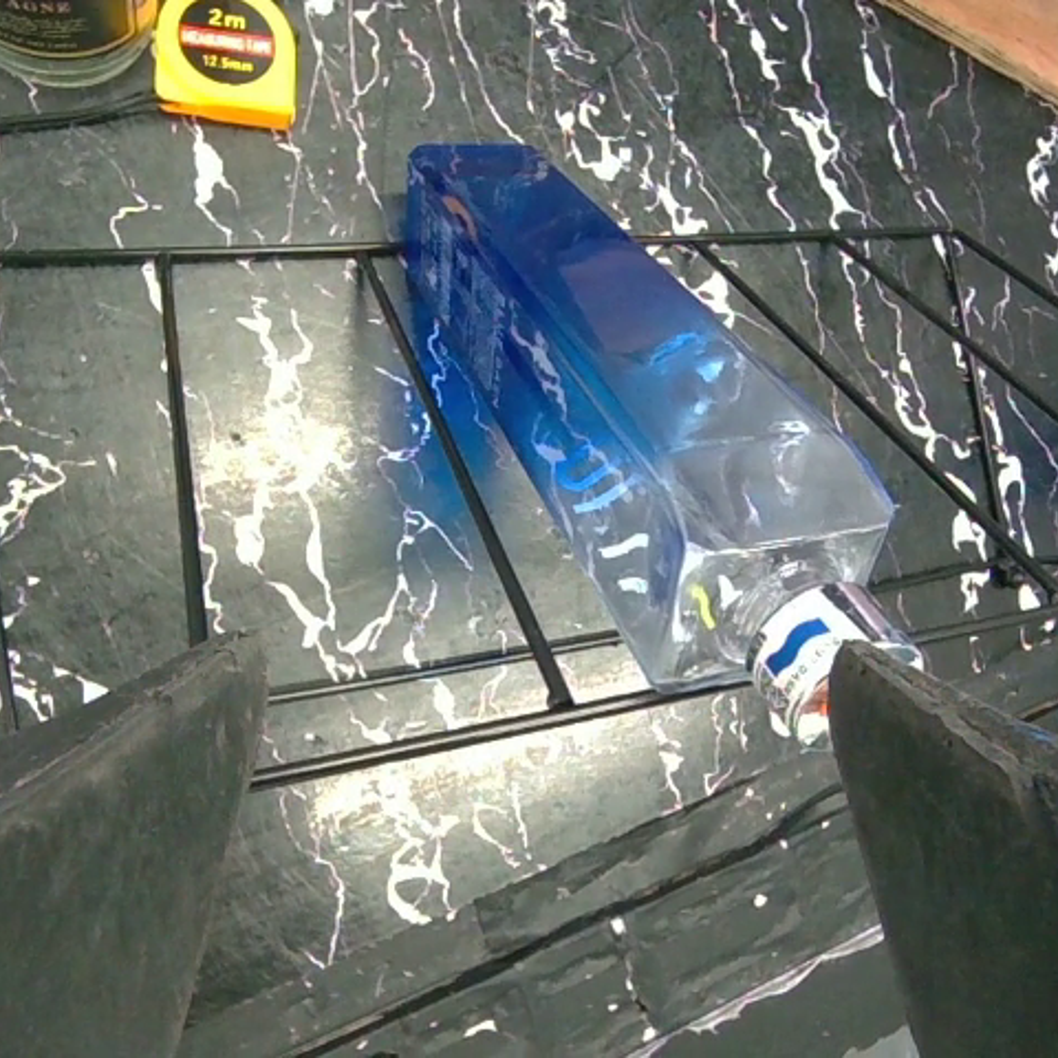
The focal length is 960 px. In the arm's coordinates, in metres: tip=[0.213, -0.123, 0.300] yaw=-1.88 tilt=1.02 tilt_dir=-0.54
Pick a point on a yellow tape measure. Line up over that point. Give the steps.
Yellow tape measure: at (223, 47)
Spot straight below the gripper: (325, 638)
Gap right in the picture ~ -0.051 m
Gap up in the picture ~ 0.249 m
Picture right, in the arm's axes = (cos(yaw), sin(yaw)) = (cos(-1.88), sin(-1.88)) = (-0.304, -0.953)
Picture up, in the arm's axes = (-sin(yaw), cos(yaw)) = (0.953, -0.304)
Move = gap right * picture right + gap up * picture up = -0.051 * (-0.304, -0.953) + 0.249 * (0.953, -0.304) = (0.253, -0.027) m
Goal = tip + move = (0.213, -0.123) + (0.253, -0.027) = (0.466, -0.150) m
Distance to move = sqrt(0.253**2 + (-0.027)**2) = 0.254 m
Lined up already (within 0.02 m)? 0.254 >= 0.02, so no
